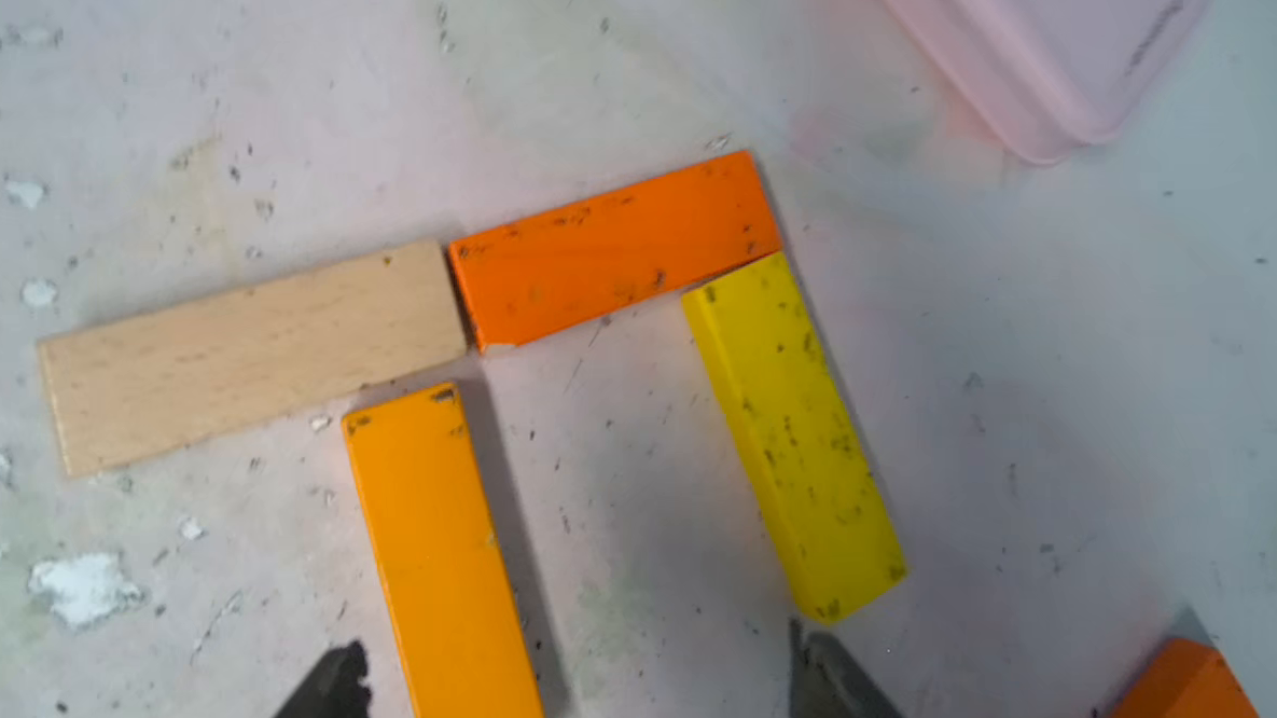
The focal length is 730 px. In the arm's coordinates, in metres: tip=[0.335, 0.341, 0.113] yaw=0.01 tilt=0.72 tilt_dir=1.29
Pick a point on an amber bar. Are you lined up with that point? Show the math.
Amber bar: at (450, 592)
Going straight down, the gripper lands at: (483, 562)
Gap right in the image ~ -0.008 m
Gap up in the image ~ -0.006 m
Image right, in the arm's axes = (cos(yaw), sin(yaw)) = (cos(0.01), sin(0.01)) = (1.000, 0.010)
Image up, in the arm's axes = (-sin(yaw), cos(yaw)) = (-0.010, 1.000)
Move = gap right * image right + gap up * image up = -0.008 * (1.000, 0.010) + (-0.006) * (-0.010, 1.000) = (-0.008, -0.006) m
Goal = tip + move = (0.335, 0.341) + (-0.008, -0.006) = (0.327, 0.335) m
Length of the move = sqrt((-0.008)**2 + (-0.006)**2) = 0.010 m
Lined up (within 0.02 m)? 0.010 < 0.02, so yes
